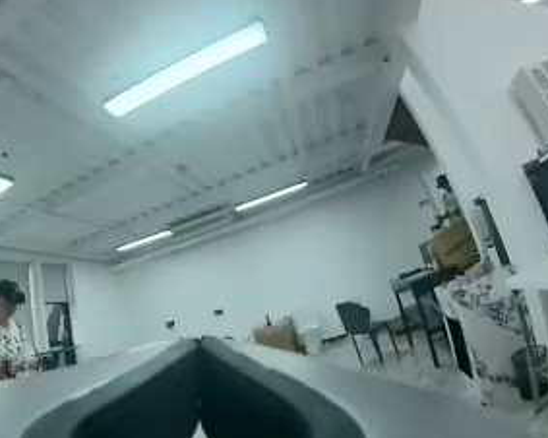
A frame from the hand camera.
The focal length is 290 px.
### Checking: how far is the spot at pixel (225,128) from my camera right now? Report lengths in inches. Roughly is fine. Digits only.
100

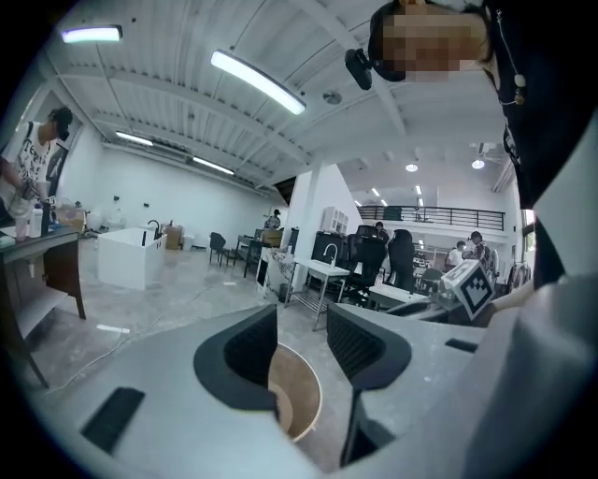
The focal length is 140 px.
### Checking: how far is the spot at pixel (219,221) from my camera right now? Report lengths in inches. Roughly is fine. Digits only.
165

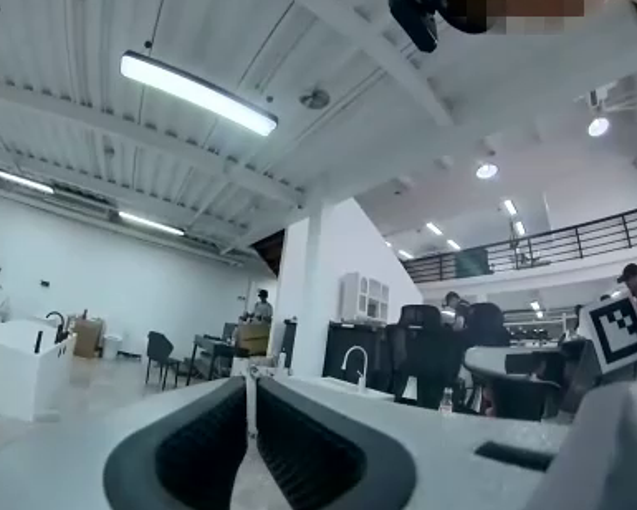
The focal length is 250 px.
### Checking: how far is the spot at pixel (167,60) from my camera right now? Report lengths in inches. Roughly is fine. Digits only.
52

